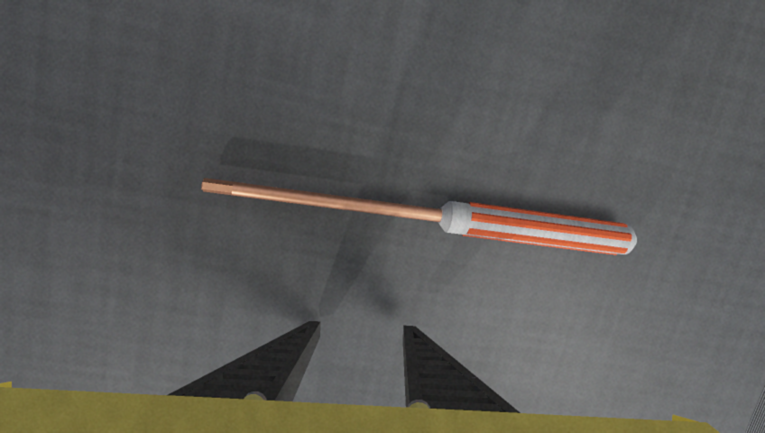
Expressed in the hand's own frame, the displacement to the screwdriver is four centimetres right, four centimetres up and one centimetre back.
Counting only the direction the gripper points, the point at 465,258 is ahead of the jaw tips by one centimetre.
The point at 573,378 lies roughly ten centimetres from the fingertips.
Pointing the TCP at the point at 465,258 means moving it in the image up.
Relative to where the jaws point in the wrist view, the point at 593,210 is five centimetres up.
